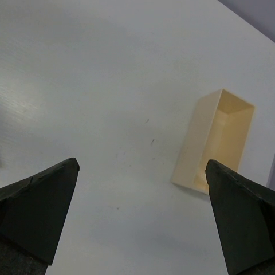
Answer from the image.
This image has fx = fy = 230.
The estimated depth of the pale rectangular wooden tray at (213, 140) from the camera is 41.6 cm.
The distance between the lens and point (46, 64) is 34.5 cm.
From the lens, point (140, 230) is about 37.0 cm away.
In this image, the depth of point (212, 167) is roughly 13.3 cm.
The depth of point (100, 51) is 37.1 cm.
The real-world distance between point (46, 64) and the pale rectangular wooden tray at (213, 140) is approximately 31.1 cm.
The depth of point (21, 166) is 32.7 cm.
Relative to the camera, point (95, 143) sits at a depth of 35.9 cm.
